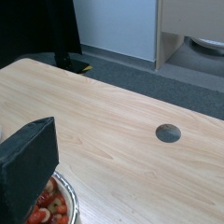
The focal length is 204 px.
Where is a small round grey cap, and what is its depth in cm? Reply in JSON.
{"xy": [168, 134], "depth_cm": 40.0}
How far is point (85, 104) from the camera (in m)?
0.478
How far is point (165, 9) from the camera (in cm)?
137.4
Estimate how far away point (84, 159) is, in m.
0.363
